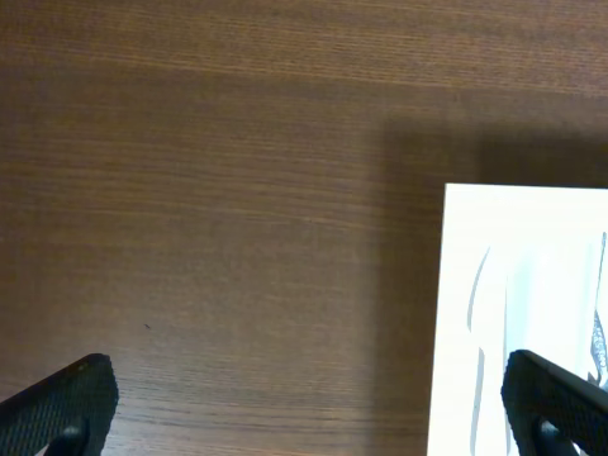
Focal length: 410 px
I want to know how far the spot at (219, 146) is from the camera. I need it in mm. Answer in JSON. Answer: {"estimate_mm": 299}
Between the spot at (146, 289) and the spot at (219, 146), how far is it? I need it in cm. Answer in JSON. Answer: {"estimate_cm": 12.1}
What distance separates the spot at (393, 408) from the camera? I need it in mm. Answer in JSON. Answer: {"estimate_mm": 309}
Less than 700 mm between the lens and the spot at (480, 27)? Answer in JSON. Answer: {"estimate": true}
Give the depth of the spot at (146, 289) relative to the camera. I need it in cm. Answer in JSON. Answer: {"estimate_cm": 31.2}
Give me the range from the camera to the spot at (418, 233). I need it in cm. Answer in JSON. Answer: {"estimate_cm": 29.6}
